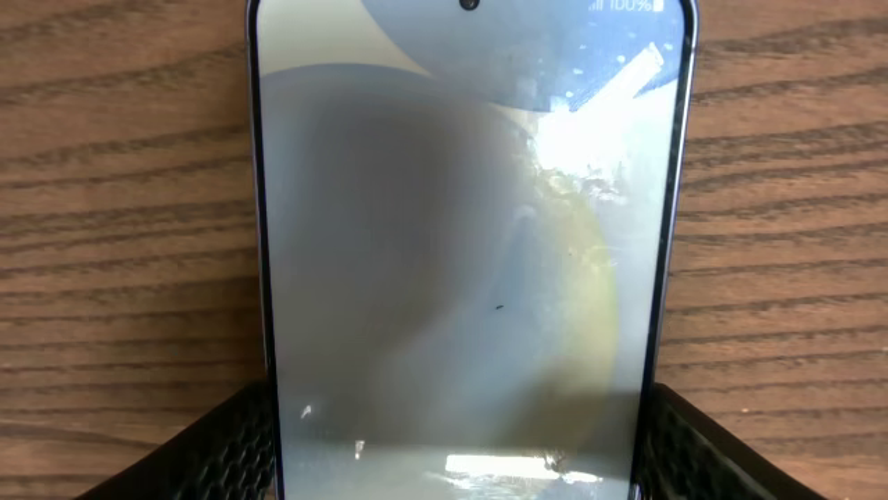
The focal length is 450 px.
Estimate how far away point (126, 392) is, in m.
0.098
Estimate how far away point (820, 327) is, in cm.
9.7
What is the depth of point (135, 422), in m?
0.100
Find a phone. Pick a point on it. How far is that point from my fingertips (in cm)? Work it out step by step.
Where the fingertips would meet: pixel (440, 410), depth ≈ 9.5 cm
Phone: pixel (469, 120), depth ≈ 7.4 cm
Forward = object depth − fingertip depth = 7.4 − 9.5 = -2.1 cm
Right of the fingertips ≈ 0.5 cm
Down from the fingertips ≈ -5.5 cm
Distance = √(forward² + right² + down²) = √((-2.1)² + 0.5² + (-5.5)²) = 5.9 cm
